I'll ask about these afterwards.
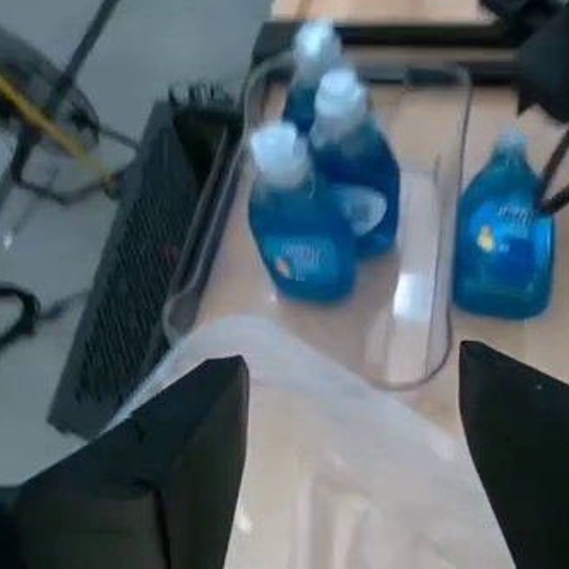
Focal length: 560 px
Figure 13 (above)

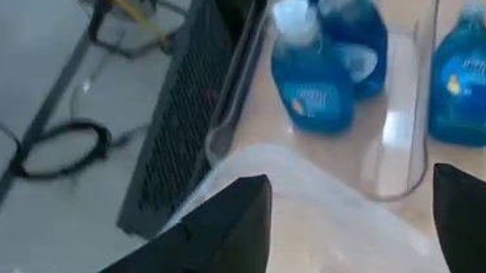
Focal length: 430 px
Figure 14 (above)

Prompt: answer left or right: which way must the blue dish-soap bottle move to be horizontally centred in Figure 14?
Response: Left

